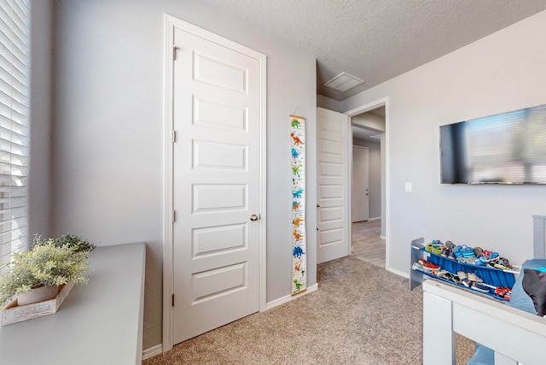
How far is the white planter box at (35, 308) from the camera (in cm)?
61.4
